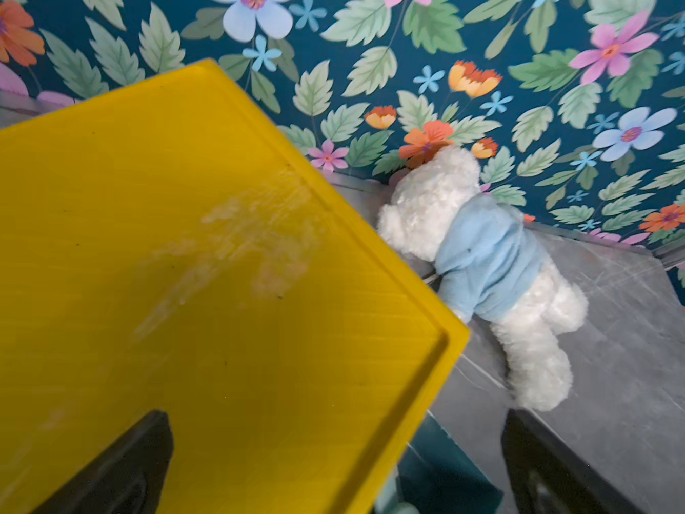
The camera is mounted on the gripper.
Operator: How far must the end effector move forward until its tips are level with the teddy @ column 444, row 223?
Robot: 29.8 centimeters
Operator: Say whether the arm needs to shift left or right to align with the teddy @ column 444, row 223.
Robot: right
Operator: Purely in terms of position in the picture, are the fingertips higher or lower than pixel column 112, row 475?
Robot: higher
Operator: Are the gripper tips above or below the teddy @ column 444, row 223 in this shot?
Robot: below
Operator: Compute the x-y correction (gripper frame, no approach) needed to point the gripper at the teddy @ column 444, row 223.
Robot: right by 11.6 centimeters; down by 8.3 centimeters
